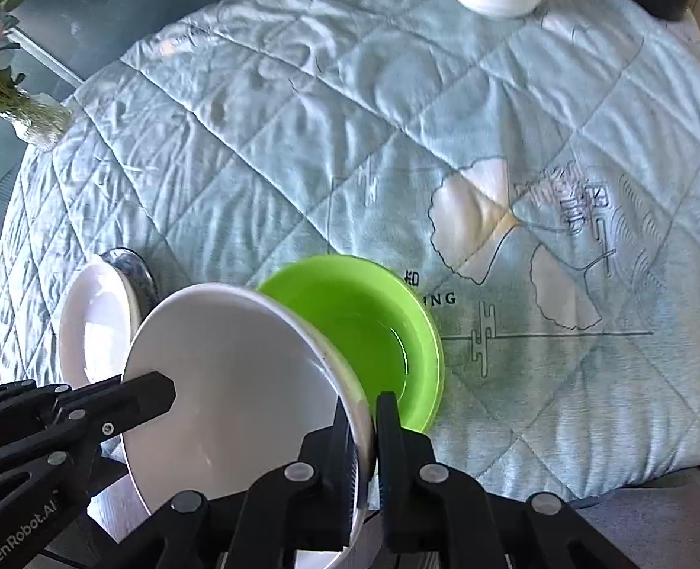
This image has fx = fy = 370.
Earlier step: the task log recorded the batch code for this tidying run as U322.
Let me know the depth of the quilted cloth at pixel (506, 358).
Answer: about 21.1 centimeters
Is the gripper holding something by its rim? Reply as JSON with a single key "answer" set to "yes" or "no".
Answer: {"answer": "yes"}
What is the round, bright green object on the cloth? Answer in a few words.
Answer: A green bowl
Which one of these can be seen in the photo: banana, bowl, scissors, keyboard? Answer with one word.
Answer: Bowl
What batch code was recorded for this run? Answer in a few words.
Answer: Batch code U322
